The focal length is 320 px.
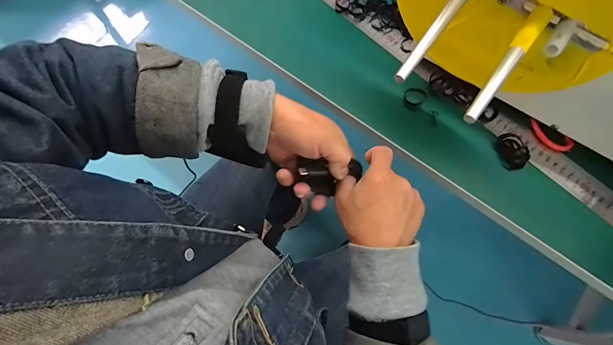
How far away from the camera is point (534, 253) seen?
0.764 metres

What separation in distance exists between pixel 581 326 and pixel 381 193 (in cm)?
98.0

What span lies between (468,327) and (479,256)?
64.9cm

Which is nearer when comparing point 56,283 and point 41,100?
point 56,283

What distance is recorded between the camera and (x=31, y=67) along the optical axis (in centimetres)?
23.2

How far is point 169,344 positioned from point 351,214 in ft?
0.569

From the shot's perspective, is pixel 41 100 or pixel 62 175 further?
pixel 41 100

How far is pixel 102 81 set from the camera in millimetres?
252

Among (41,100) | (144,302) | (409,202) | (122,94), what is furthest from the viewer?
(409,202)

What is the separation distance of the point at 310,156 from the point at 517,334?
1320mm

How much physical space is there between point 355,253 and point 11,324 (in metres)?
0.226

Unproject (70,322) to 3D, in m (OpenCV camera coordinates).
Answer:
(-0.106, 0.067, 0.142)

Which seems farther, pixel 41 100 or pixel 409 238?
pixel 409 238

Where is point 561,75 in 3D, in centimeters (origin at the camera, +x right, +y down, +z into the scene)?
(21.8, -8.3, 27.2)

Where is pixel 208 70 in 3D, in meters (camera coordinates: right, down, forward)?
(-0.084, -0.088, 0.274)

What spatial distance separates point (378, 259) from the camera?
0.270 m

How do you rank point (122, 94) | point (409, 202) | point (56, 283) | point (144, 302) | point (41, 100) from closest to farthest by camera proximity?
1. point (56, 283)
2. point (144, 302)
3. point (41, 100)
4. point (122, 94)
5. point (409, 202)

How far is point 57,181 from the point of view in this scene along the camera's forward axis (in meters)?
0.183

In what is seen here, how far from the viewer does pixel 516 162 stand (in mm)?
367

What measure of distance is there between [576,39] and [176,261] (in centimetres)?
33.3

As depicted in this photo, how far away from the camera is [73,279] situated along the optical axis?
14.7 centimetres

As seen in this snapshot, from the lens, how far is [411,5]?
0.311 metres

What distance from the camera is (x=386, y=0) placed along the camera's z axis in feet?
1.506
